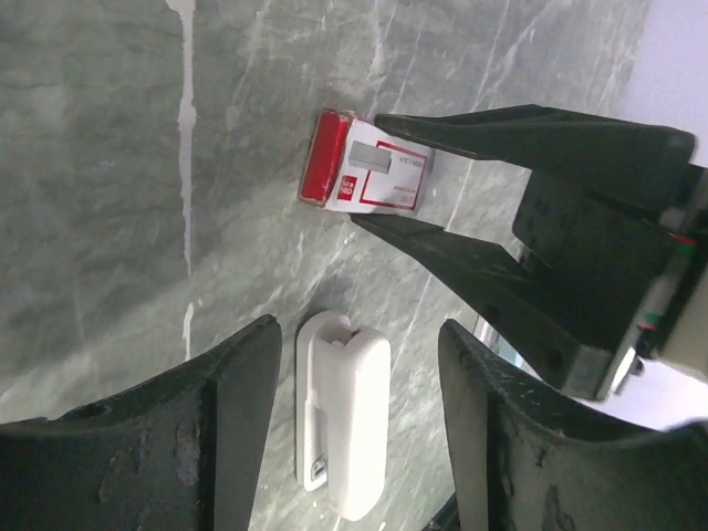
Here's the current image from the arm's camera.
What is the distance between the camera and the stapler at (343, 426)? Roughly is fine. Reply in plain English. I'd say 219 mm.
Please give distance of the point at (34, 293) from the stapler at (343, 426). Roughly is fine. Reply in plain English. Just about 136 mm.
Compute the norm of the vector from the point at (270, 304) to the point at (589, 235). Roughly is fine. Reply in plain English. Close to 129 mm.
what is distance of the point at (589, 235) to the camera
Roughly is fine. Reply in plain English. About 171 mm.
